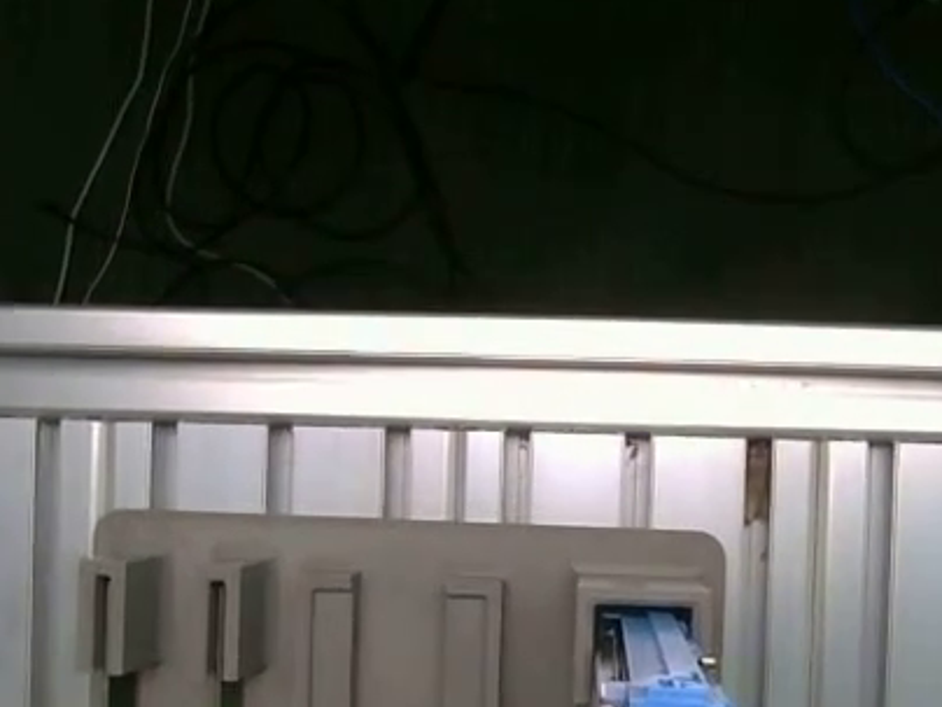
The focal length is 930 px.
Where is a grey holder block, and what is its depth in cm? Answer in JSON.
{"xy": [472, 598], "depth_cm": 28.9}
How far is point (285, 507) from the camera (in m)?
0.309
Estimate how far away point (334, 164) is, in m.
1.148
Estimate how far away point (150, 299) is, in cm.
116.6
